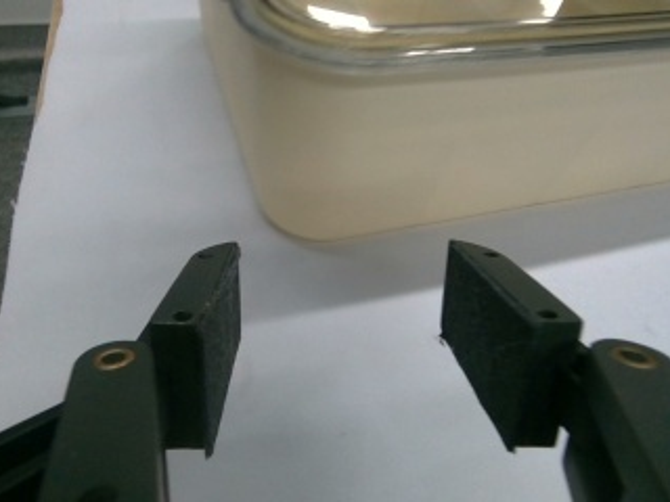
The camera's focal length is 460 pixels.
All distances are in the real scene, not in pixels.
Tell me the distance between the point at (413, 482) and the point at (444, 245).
8.8 cm
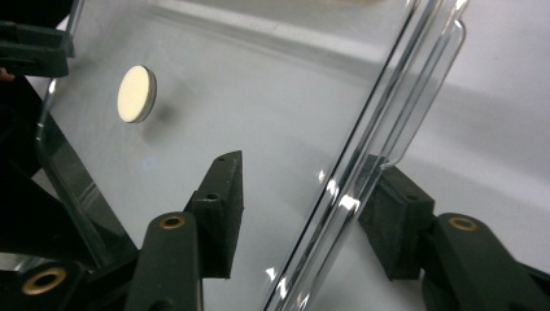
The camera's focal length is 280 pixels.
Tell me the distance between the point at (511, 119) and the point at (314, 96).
8.2 cm
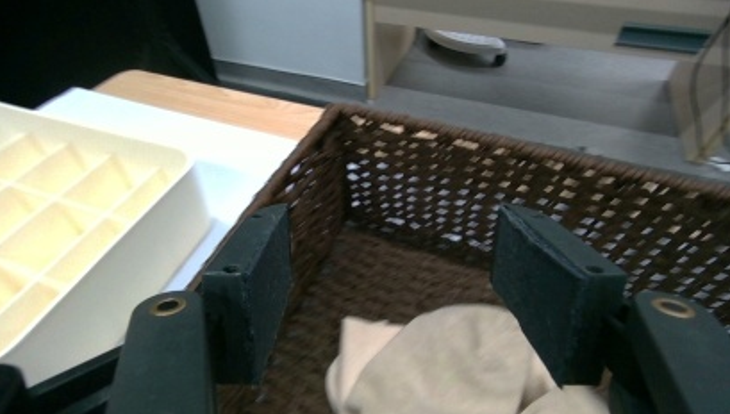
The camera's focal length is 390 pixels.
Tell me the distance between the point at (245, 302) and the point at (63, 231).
35.7 cm
